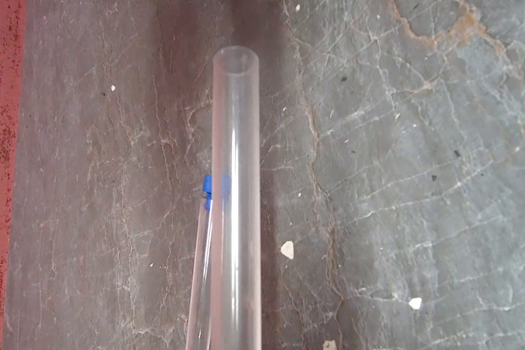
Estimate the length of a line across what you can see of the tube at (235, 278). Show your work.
Real size ≈ 1.4 cm
Edges: (210, 278), (260, 278)
Size in pixels = 260 − 210 = 50 px
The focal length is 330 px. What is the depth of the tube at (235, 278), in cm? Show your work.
Depth = focal length × real size / size in pixels = 330 × 1.4 / 50 = 9.2 cm
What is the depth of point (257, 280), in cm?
9.5
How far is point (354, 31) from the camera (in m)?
0.163
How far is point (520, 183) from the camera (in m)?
0.117
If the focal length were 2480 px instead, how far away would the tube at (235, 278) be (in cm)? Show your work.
Depth = focal length × real size / size in pixels = 2480 × 1.4 / 50 = 69.4 cm
